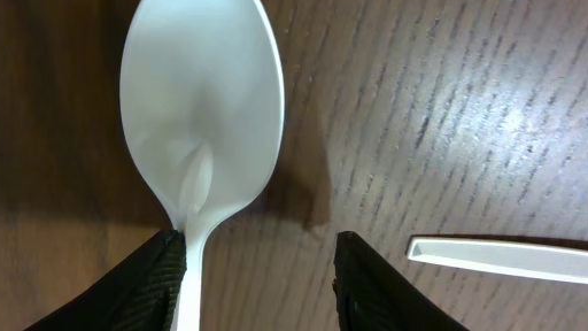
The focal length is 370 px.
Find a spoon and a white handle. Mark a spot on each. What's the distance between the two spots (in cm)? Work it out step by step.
Spoon: at (201, 102), depth ≈ 8.8 cm
White handle: at (513, 261), depth ≈ 10.8 cm
Offset across the image ≈ 10.0 cm
Depth offset = 10.8 - 8.8 = 2.0 cm
Straight-line distance = sqrt(offset across the image^2 + depth offset^2) = sqrt(10.0^2 + 2.0^2) = 10.2 cm
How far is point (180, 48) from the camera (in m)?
0.084
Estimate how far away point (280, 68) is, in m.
0.086
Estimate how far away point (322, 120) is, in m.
0.093
